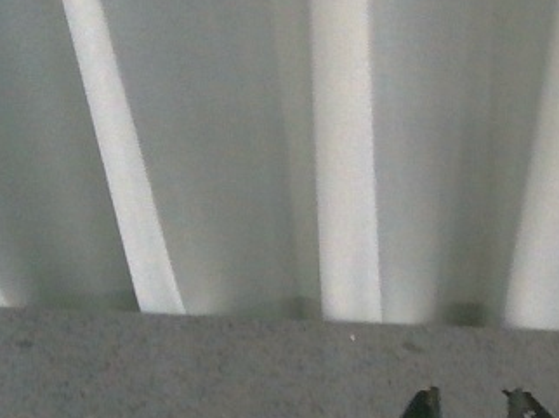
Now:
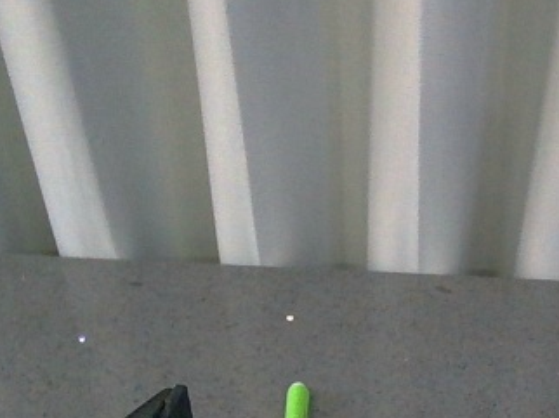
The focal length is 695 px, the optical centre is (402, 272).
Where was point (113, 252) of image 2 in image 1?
[2, 299]
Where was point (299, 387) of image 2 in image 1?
out of view
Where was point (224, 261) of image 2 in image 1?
[143, 307]
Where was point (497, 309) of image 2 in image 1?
[479, 375]
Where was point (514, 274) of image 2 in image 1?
[502, 323]
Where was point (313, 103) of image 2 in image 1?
[239, 114]
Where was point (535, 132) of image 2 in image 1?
[528, 150]
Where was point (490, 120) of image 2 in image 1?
[469, 135]
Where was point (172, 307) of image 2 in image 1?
[66, 379]
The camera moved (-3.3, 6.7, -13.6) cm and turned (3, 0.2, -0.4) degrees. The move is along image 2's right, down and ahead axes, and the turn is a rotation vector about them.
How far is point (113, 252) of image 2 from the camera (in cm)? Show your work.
Match in image 1: (2, 299)
Lens distortion: small
Without the rotation = (2, 299) rotated by (-3, -0.2, 0.4) degrees = (-3, 333)
Disparity in x = -3 - 113 = -116 px
Pixels from centre = -3 - 402 = -405 px
Depth = (focal length * move right - pixels from centre * move ahead) / disparity = (695 * (-3.3) - (-405) * (-13.6)) / (-116) = (-2293.5 - 5508) / (-116) = -7801.5 / (-116) = 67.3 cm
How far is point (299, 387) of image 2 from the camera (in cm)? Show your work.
Match in image 1: out of view, so can't triangulate
Estimated depth ≈ 50.5 cm
